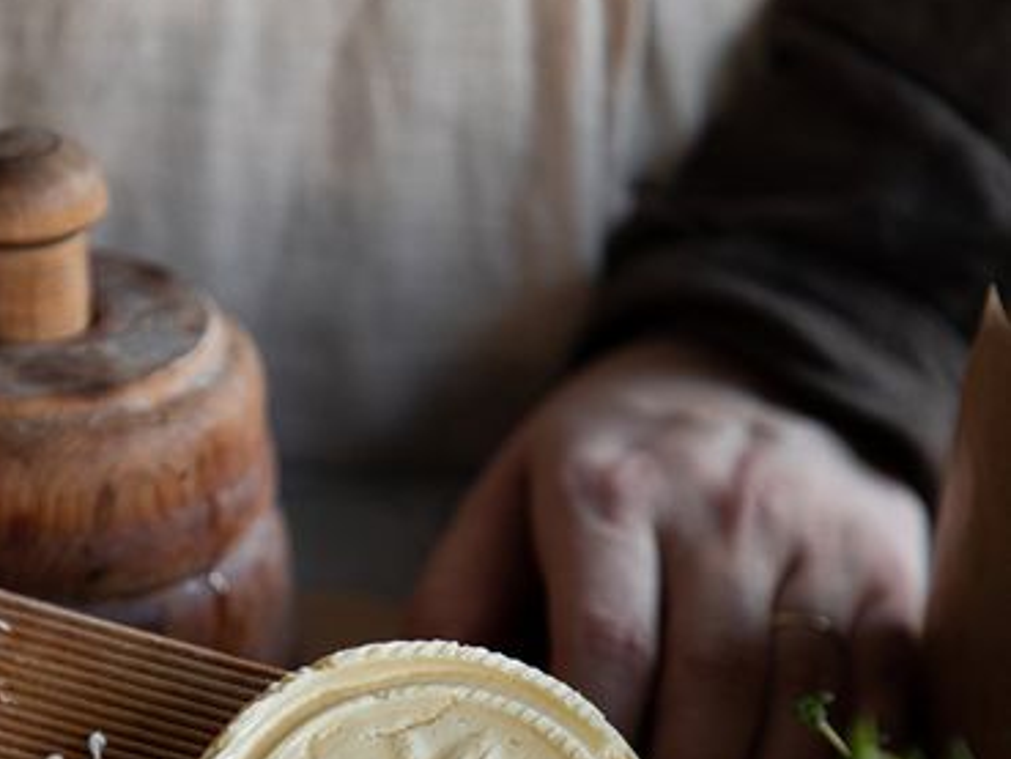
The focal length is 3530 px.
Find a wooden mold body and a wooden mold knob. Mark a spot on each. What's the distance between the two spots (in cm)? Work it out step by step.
Wooden mold body: at (45, 417), depth ≈ 72.9 cm
Wooden mold knob: at (26, 231), depth ≈ 72.5 cm
Gap across the image ≈ 3.8 cm
Depth gap = 72.9 - 72.5 = 0.4 cm
Total distance = sqrt(gap across the image^2 + depth gap^2) = sqrt(3.8^2 + 0.4^2) = 3.8 cm
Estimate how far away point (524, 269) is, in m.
0.902
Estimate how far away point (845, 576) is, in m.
0.782
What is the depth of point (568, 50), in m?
0.876
